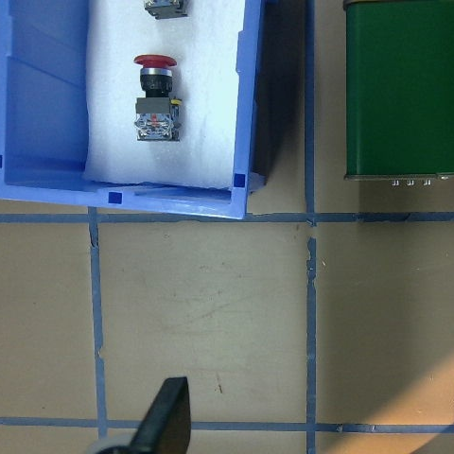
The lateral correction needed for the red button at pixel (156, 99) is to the left.
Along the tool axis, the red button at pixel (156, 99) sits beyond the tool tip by 27 centimetres.
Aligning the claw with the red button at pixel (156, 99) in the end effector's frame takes 13 centimetres left and 15 centimetres up.
